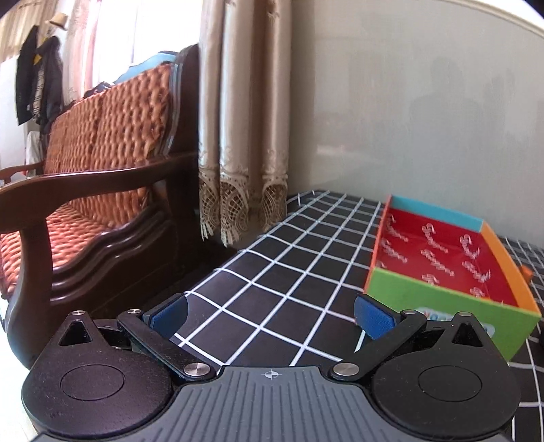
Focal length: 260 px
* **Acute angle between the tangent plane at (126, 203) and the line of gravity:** 10 degrees
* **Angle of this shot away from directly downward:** 67 degrees
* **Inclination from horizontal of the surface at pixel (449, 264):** 1 degree
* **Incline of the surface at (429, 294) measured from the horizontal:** 88 degrees
